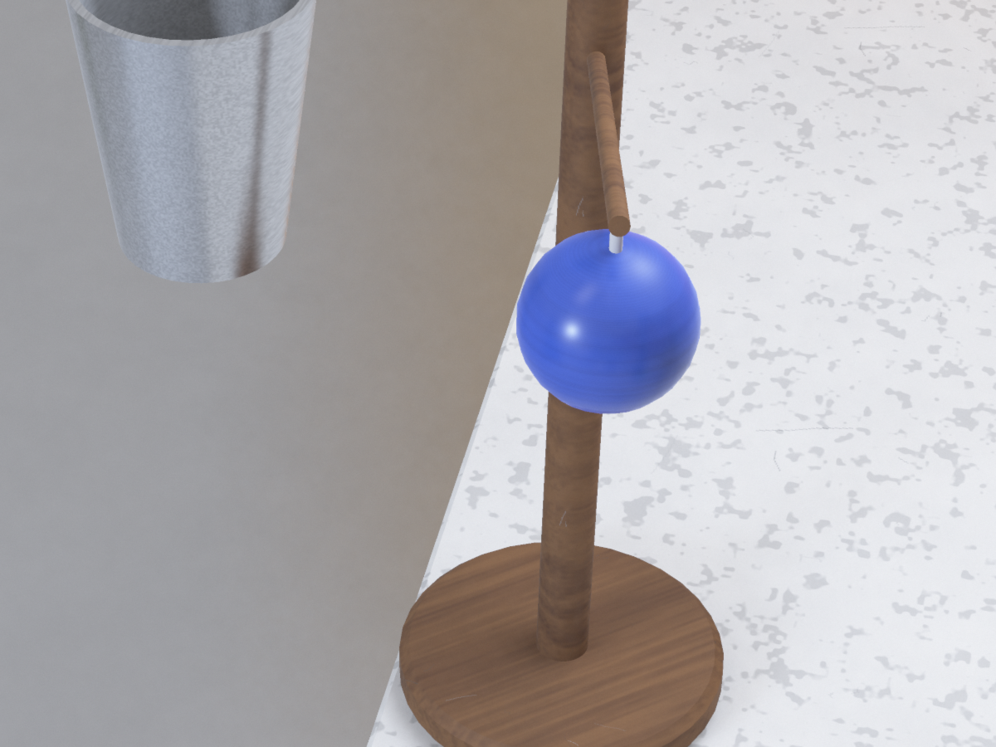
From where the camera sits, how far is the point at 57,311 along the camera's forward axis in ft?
7.037

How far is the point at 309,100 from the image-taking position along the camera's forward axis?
7.775 ft

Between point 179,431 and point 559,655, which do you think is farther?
point 179,431

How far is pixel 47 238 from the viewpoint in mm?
2214

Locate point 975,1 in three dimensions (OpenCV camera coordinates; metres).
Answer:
(0.206, -0.160, 1.288)

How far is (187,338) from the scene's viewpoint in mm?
2125

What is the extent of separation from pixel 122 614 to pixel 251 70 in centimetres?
110.8

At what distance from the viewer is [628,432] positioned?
1.052 m

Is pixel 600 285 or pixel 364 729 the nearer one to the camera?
pixel 600 285

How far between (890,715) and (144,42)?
0.323 meters

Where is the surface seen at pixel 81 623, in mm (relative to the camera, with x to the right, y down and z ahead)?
(-263, 158, 1891)

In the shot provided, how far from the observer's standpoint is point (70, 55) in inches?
94.95

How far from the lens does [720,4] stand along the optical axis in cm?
128.1

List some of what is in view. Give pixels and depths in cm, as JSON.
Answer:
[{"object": "ball", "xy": [607, 322], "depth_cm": 67.1}]

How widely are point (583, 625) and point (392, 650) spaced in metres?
0.954

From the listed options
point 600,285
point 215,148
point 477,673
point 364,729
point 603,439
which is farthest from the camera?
point 364,729

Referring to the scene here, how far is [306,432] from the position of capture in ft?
6.711

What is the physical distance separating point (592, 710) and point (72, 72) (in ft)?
5.092
